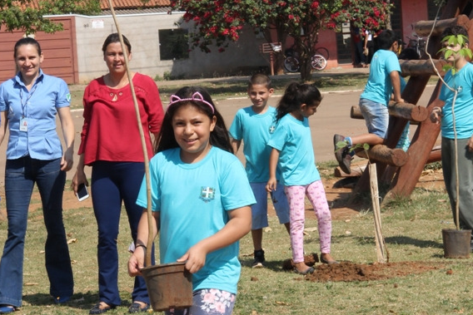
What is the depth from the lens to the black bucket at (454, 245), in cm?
894.5
